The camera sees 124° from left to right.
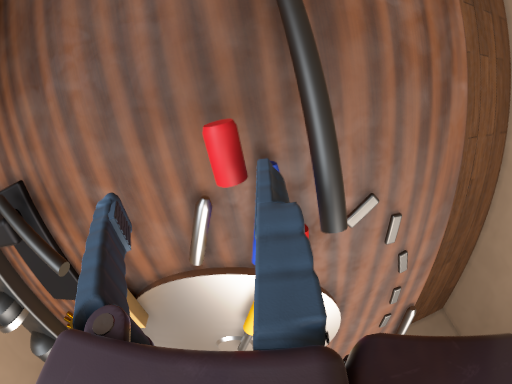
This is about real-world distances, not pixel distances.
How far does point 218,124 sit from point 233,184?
4.9cm

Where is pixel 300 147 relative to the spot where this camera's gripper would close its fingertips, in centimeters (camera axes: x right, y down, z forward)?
(4.6, -3.9, 6.1)

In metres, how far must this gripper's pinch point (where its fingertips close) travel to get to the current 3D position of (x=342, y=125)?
0.125

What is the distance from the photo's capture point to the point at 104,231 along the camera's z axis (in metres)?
0.129

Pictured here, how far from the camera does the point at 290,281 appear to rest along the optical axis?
74 mm

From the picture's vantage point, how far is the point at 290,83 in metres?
0.221

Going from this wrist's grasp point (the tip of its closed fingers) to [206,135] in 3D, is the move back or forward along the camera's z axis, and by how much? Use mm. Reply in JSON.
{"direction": "back", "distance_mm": 22}

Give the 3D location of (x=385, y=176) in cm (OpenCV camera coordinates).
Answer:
(17.1, -2.0, 27.9)

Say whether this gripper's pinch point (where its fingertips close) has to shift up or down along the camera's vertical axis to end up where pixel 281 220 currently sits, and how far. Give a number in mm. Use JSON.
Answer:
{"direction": "down", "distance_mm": 23}

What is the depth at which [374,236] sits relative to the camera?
32.5 centimetres

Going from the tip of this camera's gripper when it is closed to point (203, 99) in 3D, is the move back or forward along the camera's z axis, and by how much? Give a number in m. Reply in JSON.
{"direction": "forward", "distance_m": 0.030}

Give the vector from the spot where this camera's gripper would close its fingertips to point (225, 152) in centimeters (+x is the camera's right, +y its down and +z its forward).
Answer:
(-2.6, -2.0, -1.8)

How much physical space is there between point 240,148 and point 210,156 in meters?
0.024

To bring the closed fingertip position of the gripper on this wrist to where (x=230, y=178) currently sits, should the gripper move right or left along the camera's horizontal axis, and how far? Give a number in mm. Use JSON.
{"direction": "left", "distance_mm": 23}

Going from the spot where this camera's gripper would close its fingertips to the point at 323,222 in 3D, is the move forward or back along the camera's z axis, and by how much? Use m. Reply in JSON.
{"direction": "back", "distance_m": 0.023}

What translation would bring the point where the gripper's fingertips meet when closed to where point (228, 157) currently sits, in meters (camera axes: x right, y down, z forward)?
(-0.024, -0.016, -0.016)

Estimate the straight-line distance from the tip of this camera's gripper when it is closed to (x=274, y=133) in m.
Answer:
0.075

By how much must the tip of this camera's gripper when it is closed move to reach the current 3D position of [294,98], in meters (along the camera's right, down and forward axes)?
(0.037, -0.086, 0.035)

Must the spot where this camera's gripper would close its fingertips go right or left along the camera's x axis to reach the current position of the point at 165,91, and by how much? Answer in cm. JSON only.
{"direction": "left", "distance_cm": 9.6}
